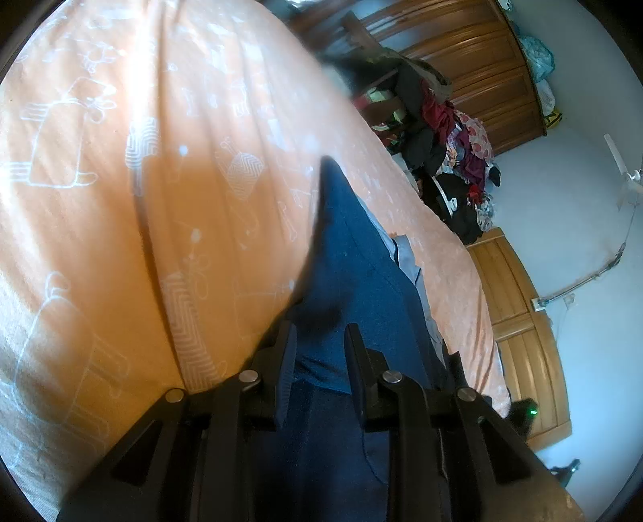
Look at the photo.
depth offset the spot at column 254, row 166 relative to the spot at column 171, row 184 ... 6 centimetres
the spot at column 164, row 392 z distance from camera ... 7 centimetres
depth order the spot at column 429, row 212 vs the spot at column 447, row 263 - farther ... The spot at column 429, row 212
